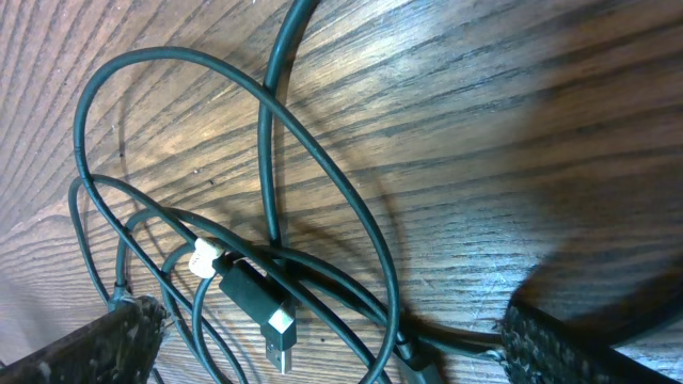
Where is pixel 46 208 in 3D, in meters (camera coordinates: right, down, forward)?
(-0.180, 0.011, 0.212)

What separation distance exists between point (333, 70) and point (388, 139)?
23 mm

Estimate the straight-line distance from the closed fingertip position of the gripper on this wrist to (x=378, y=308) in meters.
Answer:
0.022

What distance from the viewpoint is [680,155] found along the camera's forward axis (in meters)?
0.066

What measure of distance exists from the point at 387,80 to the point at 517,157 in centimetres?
3.5

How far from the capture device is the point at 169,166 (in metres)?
0.138

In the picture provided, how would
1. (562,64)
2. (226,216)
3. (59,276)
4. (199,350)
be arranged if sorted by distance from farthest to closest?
(59,276)
(199,350)
(226,216)
(562,64)

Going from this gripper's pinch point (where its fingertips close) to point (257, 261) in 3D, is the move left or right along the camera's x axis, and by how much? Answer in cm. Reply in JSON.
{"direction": "left", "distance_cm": 2.7}

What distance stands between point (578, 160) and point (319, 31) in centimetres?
6.7

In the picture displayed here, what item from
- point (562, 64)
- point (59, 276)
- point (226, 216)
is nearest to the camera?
point (562, 64)

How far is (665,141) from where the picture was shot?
0.066 m

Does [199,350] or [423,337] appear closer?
[423,337]

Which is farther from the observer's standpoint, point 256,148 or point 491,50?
point 256,148

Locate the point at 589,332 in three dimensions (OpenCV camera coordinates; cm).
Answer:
(6.4, 3.6, 8.8)

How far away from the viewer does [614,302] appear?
0.082 meters

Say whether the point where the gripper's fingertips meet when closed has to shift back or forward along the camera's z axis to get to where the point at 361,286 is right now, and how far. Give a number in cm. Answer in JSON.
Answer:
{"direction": "forward", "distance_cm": 1.8}

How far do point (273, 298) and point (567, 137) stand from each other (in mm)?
94

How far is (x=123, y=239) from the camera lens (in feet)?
0.529

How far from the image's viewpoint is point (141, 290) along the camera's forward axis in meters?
0.197

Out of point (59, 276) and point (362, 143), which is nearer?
point (362, 143)

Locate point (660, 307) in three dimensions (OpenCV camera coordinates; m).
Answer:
(0.073, 0.027, 0.078)

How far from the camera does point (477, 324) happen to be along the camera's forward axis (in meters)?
0.102

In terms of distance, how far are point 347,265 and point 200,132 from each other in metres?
0.069

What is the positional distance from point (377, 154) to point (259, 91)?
37 millimetres

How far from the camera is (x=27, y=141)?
7.33 inches

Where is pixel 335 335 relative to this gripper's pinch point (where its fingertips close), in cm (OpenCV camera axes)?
(-0.1, 2.1, 3.9)

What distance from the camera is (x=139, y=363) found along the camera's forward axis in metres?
0.081
